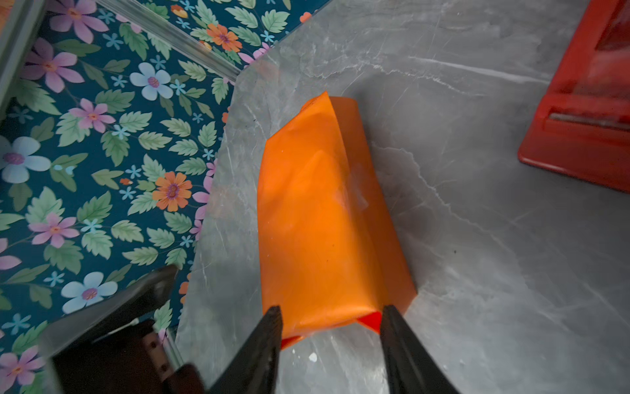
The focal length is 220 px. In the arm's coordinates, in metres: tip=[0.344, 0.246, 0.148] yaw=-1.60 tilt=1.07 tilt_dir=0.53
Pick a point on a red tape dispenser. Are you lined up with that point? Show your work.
Red tape dispenser: at (586, 137)
Going straight down, the gripper lands at: (438, 299)
Error right in the picture ≈ 0.103 m
Error up in the picture ≈ 0.073 m
Picture right, in the arm's axes = (cos(yaw), sin(yaw)) = (cos(-1.60), sin(-1.60)) = (-0.029, -1.000)
Picture up, in the arm's axes = (-sin(yaw), cos(yaw)) = (1.000, -0.029)
Move = error right × picture right + error up × picture up = 0.103 × (-0.029, -1.000) + 0.073 × (1.000, -0.029) = (0.070, -0.105) m
Goal = tip + move = (0.344, 0.246) + (0.070, -0.105) = (0.414, 0.141) m
Length of the move = √(0.070² + (-0.105)²) = 0.126 m
Lined up (within 0.02 m)? 0.126 ≥ 0.02, so no
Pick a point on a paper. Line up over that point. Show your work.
Paper: at (320, 219)
Going straight down, the gripper lands at: (438, 299)
Error right in the picture ≈ -0.057 m
Error up in the picture ≈ 0.059 m
Picture right, in the arm's axes = (cos(yaw), sin(yaw)) = (cos(-1.60), sin(-1.60)) = (-0.029, -1.000)
Picture up, in the arm's axes = (-sin(yaw), cos(yaw)) = (1.000, -0.029)
Move = error right × picture right + error up × picture up = -0.057 × (-0.029, -1.000) + 0.059 × (1.000, -0.029) = (0.061, 0.055) m
Goal = tip + move = (0.344, 0.246) + (0.061, 0.055) = (0.405, 0.301) m
Length of the move = √(0.061² + 0.055²) = 0.082 m
Already lined up (within 0.02 m)? 0.082 ≥ 0.02, so no
